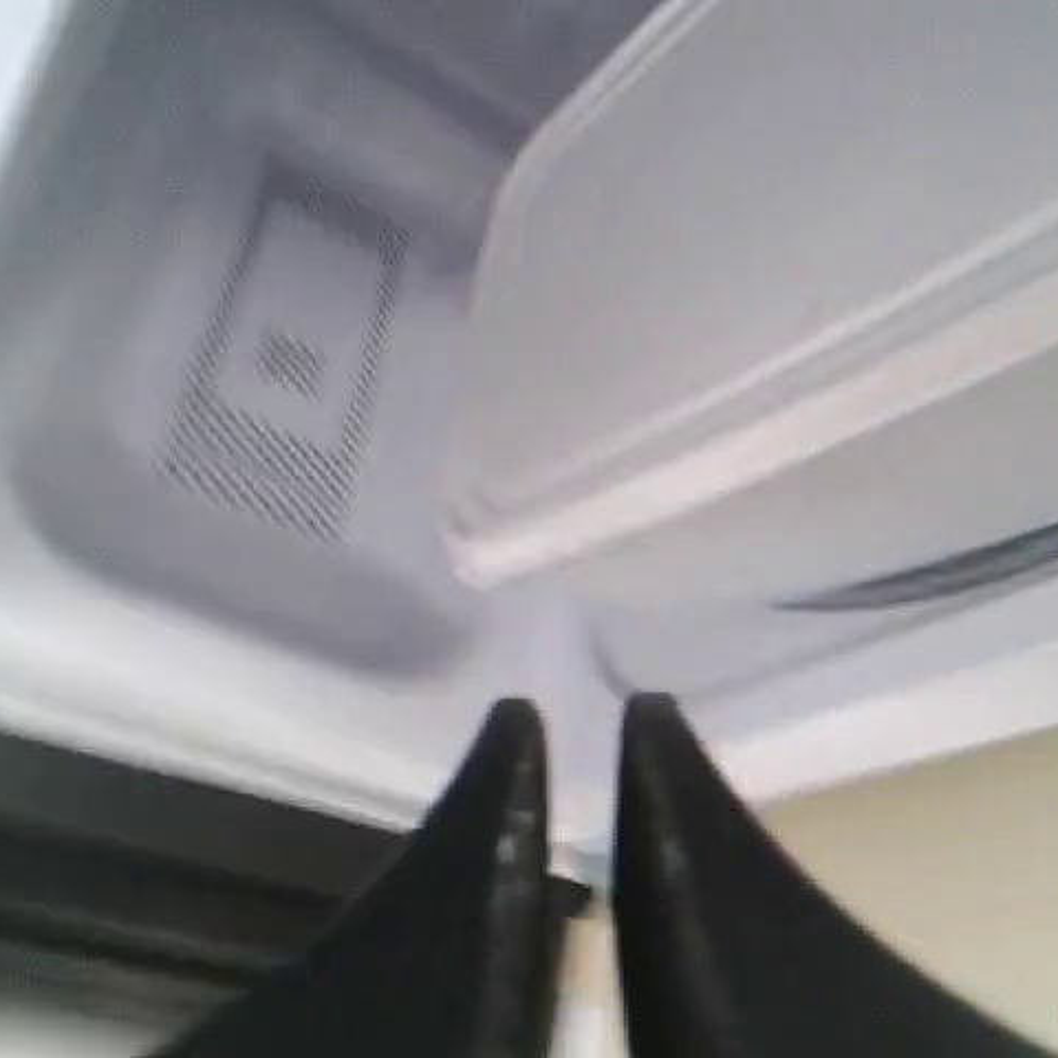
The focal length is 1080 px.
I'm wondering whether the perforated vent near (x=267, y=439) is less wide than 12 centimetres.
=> Yes.
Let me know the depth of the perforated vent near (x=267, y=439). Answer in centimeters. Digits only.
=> 32.1
